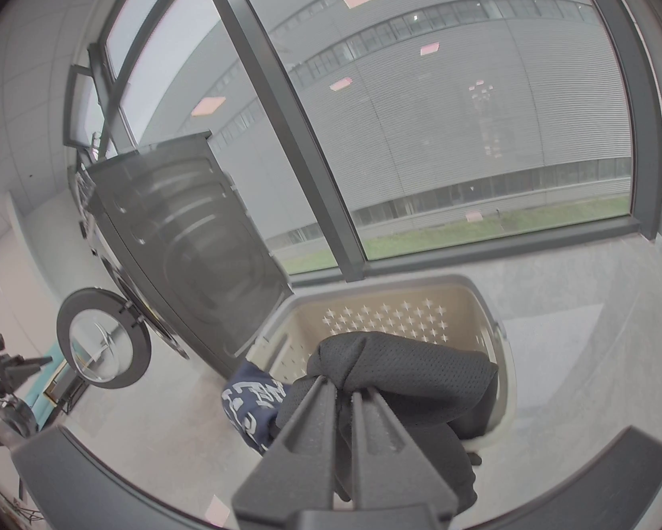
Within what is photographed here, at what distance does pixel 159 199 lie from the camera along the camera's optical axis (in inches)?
16.08

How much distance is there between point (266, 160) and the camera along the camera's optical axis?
36.55 inches

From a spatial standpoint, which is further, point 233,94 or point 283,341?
point 233,94

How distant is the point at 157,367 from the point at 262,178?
146.7cm

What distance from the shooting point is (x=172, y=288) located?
0.418 m

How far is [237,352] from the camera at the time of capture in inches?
21.14

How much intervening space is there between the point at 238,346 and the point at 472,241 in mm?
993

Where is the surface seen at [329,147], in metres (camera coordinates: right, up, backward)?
(-0.010, 0.493, -0.806)

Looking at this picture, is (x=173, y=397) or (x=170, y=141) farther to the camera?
(x=173, y=397)

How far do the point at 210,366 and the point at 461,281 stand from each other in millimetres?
595

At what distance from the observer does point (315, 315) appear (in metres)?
0.448

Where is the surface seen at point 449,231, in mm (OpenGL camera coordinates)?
(523, 149, -837)

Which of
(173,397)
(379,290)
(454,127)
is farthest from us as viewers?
(173,397)

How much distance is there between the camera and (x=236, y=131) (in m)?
0.884

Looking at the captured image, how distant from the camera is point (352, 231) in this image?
974 millimetres

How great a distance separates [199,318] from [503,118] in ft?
3.749

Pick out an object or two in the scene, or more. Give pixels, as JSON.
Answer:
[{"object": "black fabric garment", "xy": [410, 370]}]

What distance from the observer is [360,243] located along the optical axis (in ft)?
3.367
